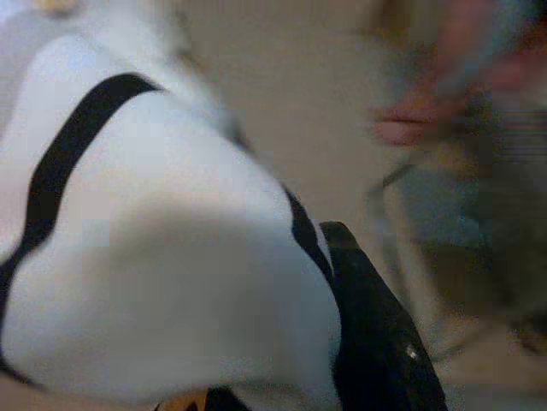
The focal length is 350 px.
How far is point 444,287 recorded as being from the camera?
89.3 centimetres

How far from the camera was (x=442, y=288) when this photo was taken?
0.892m

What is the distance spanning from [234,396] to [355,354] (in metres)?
0.023

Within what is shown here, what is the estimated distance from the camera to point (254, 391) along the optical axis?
5.9 centimetres

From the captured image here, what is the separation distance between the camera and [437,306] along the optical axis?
2.806ft

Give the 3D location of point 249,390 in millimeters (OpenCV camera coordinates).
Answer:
(-5, 31, 59)

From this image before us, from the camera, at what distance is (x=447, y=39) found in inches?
35.63

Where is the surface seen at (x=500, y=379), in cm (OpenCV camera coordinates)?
(53.3, 41.0, 83.1)

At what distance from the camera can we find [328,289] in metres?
0.060

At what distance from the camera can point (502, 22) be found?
34.03 inches

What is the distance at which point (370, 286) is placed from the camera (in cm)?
6.5

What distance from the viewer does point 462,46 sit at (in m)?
0.888

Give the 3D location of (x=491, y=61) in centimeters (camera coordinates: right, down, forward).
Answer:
(54.4, -36.6, 87.8)

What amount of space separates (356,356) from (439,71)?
102.1 centimetres

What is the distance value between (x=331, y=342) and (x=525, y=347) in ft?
3.671
